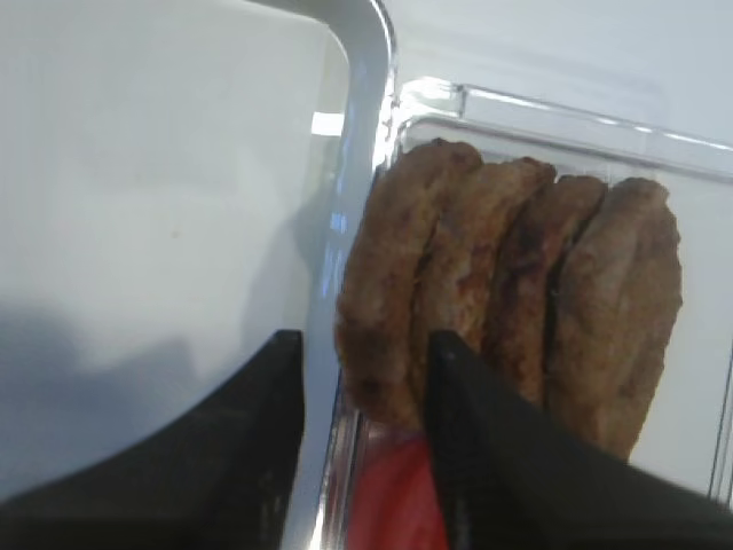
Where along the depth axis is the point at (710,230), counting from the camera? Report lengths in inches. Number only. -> 9.6
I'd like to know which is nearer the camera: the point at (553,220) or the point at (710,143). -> point at (553,220)
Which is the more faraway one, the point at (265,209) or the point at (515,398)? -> point at (265,209)
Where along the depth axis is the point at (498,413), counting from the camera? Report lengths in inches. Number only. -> 3.3
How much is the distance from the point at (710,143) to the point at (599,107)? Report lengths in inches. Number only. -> 2.2
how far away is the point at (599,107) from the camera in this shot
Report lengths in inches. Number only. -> 8.8
